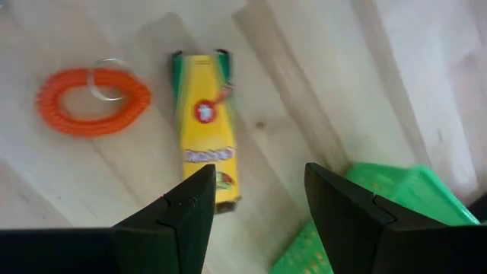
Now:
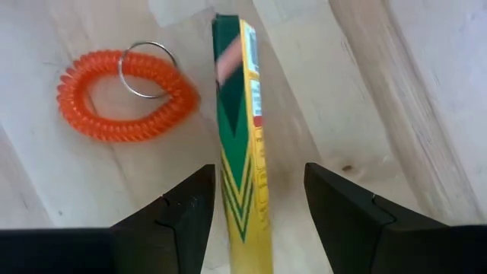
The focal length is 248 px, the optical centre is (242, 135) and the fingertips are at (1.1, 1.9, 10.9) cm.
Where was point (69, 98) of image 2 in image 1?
[49, 109]
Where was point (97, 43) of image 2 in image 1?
[64, 62]
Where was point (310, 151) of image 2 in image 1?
[236, 116]
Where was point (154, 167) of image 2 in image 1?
[128, 150]
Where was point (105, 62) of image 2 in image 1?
[75, 78]
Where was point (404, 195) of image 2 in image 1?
[297, 138]
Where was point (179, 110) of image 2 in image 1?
[141, 106]
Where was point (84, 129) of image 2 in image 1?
[67, 130]
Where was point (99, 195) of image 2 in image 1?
[87, 177]
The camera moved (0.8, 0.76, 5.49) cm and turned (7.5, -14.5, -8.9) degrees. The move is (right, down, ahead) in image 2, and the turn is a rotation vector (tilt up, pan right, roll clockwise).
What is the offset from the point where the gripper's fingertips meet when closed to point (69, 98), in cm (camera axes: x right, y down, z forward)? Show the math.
Match in image 1: (49, 109)
Lens distortion: small
Corrected for the turn = (49, 109) rotated by (-7.5, 14.5, 8.9) degrees = (139, 122)
Disparity in x = 139 - 69 = 70 px
Pixels from centre = 139 - 242 = -103 px
Depth = (focal length · move right - pixels from centre · move ahead) / disparity = (248 · 0.8 - (-103) · 5.49) / 70 = (198.4 - (-565.47)) / 70 = 763.87 / 70 = 10.9 cm
Right of the camera = (x - centre x) · depth / focal length = (69 - 242) · 10.9 / 248 = -7.6 cm
Down from the camera = (y - centre y) · depth / focal length = (98 - 135) · 10.9 / 248 = -1.6 cm
From the fingertips = (right, down, depth) - fingertips = (-7.6, -1.6, 10.9) - (1.1, 1.9, 10.9) = (-8.7, -3.5, 0.0) cm
Would the fingertips close on that exact spot? no
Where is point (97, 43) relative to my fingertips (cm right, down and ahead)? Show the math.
Match in image 1: (64, 62)
Lens distortion: small
Corrected for the turn = (64, 62) rotated by (-7.5, 14.5, 8.9) degrees = (158, 85)
Disparity in x = 158 - 97 = 61 px
Pixels from centre = 158 - 242 = -84 px
Depth = (focal length · move right - pixels from centre · move ahead) / disparity = (248 · 0.8 - (-84) · 5.49) / 61 = (198.4 - (-461.16)) / 61 = 659.56 / 61 = 10.8 cm
Right of the camera = (x - centre x) · depth / focal length = (97 - 242) · 10.8 / 248 = -6.3 cm
Down from the camera = (y - centre y) · depth / focal length = (43 - 135) · 10.8 / 248 = -4.0 cm
From the fingertips = (right, down, depth) - fingertips = (-6.3, -4.0, 10.8) - (1.1, 1.9, 10.9) = (-7.4, -5.9, -0.1) cm
Would the fingertips close on that exact spot? no
